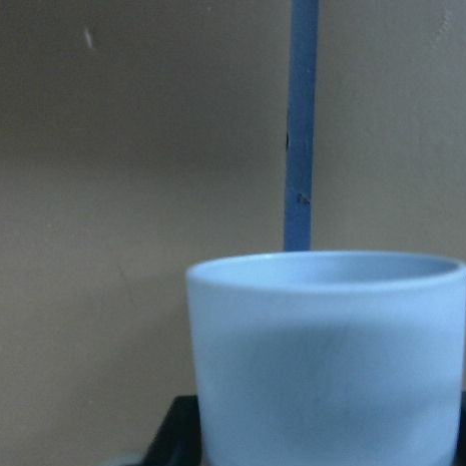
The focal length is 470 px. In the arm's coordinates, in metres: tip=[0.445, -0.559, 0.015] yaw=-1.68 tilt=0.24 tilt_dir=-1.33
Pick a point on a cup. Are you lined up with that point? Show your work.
Cup: at (329, 353)
Going straight down, the gripper lands at: (322, 409)
Error right in the image ≈ -0.012 m
Error up in the image ≈ 0.033 m
Image right, in the arm's axes = (cos(yaw), sin(yaw)) = (cos(-1.68), sin(-1.68)) = (-0.109, -0.994)
Image up, in the arm's axes = (-sin(yaw), cos(yaw)) = (0.994, -0.109)
Move = error right × image right + error up × image up = -0.012 × (-0.109, -0.994) + 0.033 × (0.994, -0.109) = (0.034, 0.008) m
Target = tip + move = (0.445, -0.559) + (0.034, 0.008) = (0.479, -0.551) m
Length of the move = √(0.034² + 0.008²) = 0.035 m
Lined up (within 0.02 m)? 0.035 ≥ 0.02, so no
